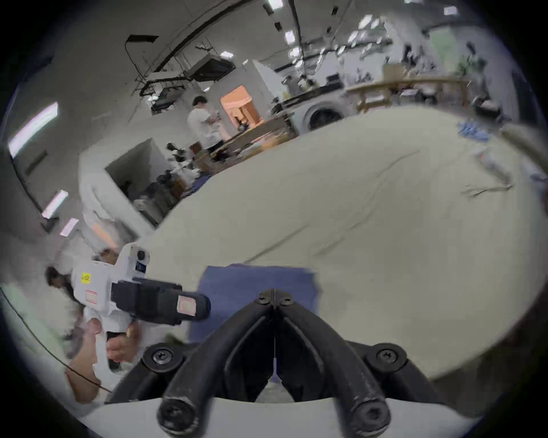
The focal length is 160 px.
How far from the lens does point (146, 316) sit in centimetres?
11.7

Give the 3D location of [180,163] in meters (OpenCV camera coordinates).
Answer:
(-2.294, -1.374, 3.431)

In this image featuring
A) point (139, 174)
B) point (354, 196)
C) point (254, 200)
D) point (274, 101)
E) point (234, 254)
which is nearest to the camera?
point (354, 196)

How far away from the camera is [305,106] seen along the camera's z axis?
3.862 ft

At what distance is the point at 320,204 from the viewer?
1.116 ft

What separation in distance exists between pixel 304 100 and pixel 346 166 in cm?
114.5

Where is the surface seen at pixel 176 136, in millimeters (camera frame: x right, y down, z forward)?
(-3361, -2840, 4486)

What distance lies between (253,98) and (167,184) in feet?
14.153

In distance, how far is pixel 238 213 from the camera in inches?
19.82

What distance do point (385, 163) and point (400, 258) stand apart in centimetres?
27.3

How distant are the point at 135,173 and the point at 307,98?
6552 mm

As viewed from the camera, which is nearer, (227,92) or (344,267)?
(344,267)

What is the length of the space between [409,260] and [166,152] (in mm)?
5775

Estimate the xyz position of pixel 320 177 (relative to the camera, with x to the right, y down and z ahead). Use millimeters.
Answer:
(128, -116, 429)

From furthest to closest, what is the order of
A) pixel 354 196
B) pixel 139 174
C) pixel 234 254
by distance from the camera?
pixel 139 174 > pixel 234 254 > pixel 354 196

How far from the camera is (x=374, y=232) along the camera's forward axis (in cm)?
22.5

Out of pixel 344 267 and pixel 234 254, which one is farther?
pixel 234 254

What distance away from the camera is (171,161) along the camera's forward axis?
3.270 m

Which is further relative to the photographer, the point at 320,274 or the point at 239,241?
the point at 239,241

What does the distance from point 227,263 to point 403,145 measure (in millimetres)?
579

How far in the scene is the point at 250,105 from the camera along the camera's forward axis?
5338 millimetres

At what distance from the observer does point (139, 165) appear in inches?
169.57

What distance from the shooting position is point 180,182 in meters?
4.496
